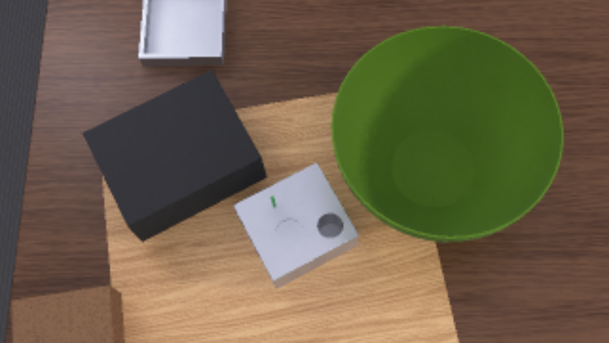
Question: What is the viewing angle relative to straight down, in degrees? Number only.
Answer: 20

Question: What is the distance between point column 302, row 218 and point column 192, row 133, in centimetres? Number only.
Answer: 16.7

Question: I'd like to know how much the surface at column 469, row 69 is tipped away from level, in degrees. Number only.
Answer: 64

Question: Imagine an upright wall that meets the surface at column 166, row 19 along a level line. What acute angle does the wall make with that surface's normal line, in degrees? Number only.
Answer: 0

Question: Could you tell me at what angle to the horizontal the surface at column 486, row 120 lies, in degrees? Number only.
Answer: 50

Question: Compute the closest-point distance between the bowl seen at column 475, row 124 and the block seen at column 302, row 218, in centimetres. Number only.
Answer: 3.0

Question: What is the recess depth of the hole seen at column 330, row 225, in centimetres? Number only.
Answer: 4.5

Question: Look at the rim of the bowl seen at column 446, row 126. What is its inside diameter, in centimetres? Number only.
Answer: 25.1

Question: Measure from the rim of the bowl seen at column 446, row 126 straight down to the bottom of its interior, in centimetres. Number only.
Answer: 13.0

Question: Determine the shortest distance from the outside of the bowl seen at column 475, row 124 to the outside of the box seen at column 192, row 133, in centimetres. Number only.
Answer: 9.3

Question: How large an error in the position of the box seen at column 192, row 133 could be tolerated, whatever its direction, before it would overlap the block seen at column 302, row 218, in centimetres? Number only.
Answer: 2.8

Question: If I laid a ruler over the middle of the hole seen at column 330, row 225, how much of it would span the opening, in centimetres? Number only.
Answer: 3.1

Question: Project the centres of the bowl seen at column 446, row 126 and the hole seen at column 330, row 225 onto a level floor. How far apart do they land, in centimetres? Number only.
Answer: 15.7

